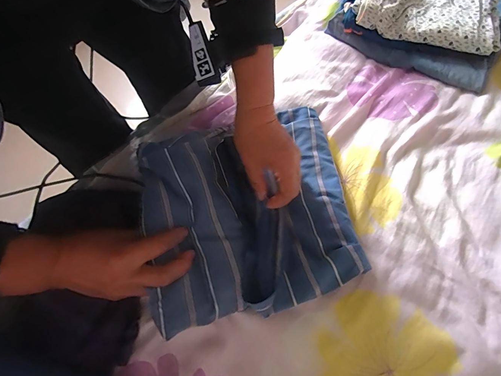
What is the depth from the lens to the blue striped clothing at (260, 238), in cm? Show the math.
Edges: (148, 307), (365, 254)
True size across the line of sight ≈ 29.1 cm
Apparent size = √((365 − 148)² + (307 − 254)²) = 223 px
Focal length ≈ 300 px
Distance = focal length × true size ÷ apparent size = 300 × 29.1 ÷ 223 = 39.1 cm
